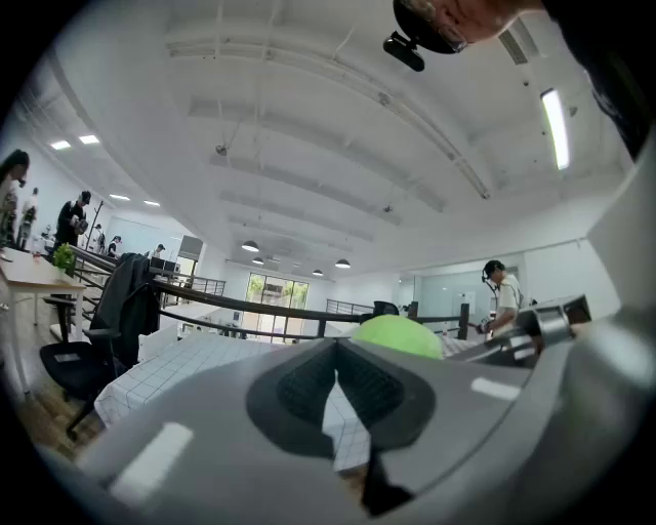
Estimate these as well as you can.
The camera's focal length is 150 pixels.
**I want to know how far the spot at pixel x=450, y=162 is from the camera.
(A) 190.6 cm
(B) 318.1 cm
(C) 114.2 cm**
(A)

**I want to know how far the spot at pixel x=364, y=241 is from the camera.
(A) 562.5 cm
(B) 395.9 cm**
(A)

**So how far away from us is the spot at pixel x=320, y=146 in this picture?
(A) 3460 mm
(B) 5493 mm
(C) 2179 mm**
(C)

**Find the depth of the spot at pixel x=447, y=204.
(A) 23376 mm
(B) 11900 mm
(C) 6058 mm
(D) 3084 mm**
(D)

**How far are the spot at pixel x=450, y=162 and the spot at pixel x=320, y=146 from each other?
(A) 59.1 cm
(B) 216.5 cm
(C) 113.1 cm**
(B)

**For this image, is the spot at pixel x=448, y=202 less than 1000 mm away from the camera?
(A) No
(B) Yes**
(A)

